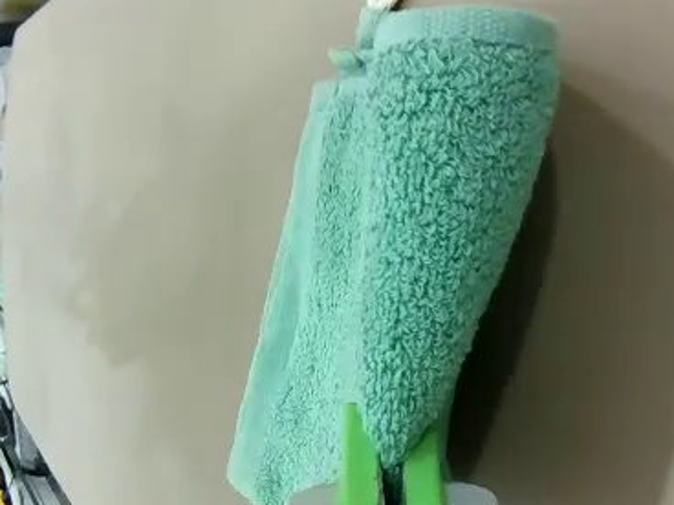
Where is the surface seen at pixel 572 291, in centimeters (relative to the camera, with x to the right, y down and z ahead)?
(7.4, 1.2, 19.9)

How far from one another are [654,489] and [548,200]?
9.7 cm

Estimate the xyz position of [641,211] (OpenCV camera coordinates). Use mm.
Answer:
(88, -12, 179)

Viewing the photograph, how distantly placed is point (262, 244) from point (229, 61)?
0.110 metres

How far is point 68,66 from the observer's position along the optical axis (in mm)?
642

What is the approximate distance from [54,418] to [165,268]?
434 millimetres

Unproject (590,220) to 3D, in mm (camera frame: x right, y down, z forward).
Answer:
(77, -10, 193)

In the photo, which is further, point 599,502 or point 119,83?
point 119,83

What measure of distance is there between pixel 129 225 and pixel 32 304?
1.335ft

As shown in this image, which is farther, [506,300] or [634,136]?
[506,300]

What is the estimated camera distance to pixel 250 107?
1.134 feet

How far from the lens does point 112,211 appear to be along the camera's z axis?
1.726ft

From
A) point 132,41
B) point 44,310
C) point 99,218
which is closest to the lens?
point 132,41

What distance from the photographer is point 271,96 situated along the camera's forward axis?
1.078 feet

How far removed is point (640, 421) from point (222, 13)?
312mm

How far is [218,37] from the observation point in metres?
0.373

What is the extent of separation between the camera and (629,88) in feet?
0.590

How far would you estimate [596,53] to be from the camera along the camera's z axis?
7.40 inches

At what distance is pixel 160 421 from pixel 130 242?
0.449 ft

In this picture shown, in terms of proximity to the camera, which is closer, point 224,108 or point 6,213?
point 224,108

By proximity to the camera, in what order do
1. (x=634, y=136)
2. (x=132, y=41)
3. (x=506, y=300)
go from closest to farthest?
(x=634, y=136) < (x=506, y=300) < (x=132, y=41)

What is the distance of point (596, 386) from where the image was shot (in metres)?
0.192

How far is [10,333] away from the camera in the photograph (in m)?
0.959
